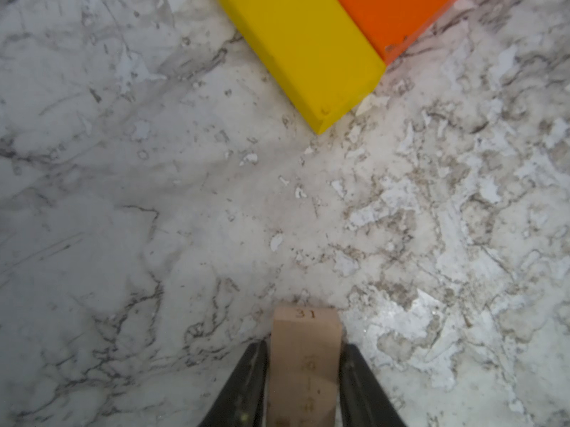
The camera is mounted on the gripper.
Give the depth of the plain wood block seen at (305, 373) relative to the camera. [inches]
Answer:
approximately 3.2in
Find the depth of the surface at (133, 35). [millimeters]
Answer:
approximately 101mm
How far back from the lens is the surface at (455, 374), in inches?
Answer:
approximately 3.7in
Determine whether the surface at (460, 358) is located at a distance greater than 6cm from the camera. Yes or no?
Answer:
yes
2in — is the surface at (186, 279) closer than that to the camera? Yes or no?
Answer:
no
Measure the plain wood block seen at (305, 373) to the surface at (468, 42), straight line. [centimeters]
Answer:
approximately 13.8cm
